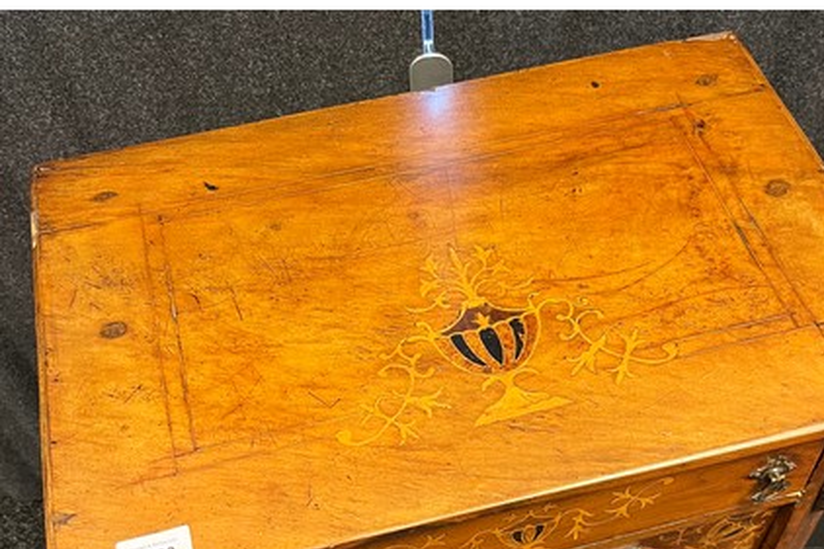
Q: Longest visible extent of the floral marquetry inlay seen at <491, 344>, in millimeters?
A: around 244 mm
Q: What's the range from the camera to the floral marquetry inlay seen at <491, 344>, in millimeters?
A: around 1132 mm
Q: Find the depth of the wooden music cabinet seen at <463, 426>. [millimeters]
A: around 1099 mm
